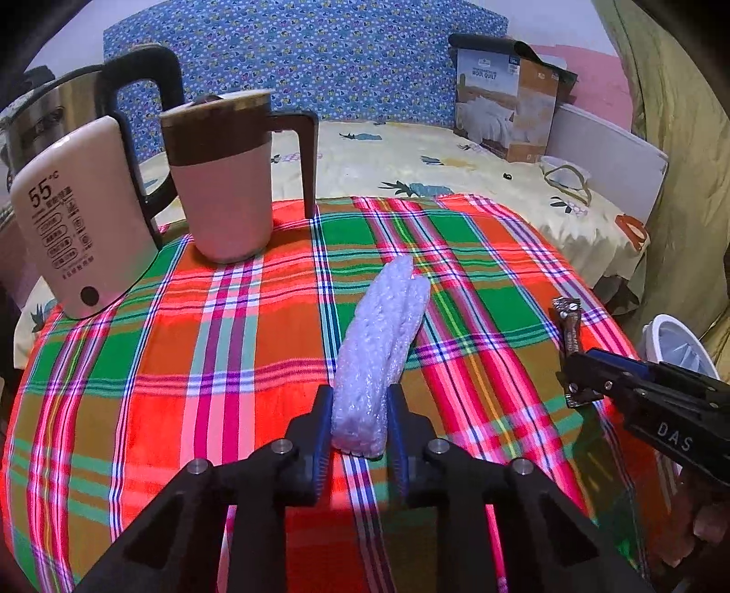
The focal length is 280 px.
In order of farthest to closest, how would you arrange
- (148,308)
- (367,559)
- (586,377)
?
(148,308) > (586,377) > (367,559)

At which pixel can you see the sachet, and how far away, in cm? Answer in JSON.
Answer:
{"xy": [568, 319], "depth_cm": 17.1}

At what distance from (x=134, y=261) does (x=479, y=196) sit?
419mm

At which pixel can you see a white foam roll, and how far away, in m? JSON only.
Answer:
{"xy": [388, 319], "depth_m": 0.137}

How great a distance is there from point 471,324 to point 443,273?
2.05 inches

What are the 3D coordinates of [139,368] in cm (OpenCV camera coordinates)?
(-14.4, 3.2, 13.8)

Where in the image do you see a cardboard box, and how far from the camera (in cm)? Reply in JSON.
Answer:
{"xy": [502, 105], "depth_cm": 79.1}

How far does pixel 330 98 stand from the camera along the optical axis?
0.943 m

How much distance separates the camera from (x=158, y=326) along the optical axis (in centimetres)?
16.2

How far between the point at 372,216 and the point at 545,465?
9.95 inches

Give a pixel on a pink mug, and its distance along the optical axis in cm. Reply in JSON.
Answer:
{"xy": [224, 182], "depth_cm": 16.3}

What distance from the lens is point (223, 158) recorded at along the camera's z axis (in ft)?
0.491

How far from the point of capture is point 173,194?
0.205 m

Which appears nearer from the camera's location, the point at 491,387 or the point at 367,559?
the point at 367,559

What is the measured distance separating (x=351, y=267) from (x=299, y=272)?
39mm

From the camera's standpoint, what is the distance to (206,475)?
0.200 feet

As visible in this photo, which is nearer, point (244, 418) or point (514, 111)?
point (244, 418)

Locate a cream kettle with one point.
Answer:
(82, 219)

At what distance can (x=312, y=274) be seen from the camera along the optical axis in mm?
202

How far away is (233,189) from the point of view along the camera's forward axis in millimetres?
171

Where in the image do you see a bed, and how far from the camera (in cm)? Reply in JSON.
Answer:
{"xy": [411, 155], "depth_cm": 74.9}

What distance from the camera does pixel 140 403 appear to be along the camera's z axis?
12.2cm

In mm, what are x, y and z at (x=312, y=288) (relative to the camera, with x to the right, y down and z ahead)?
(-35, -22, 193)
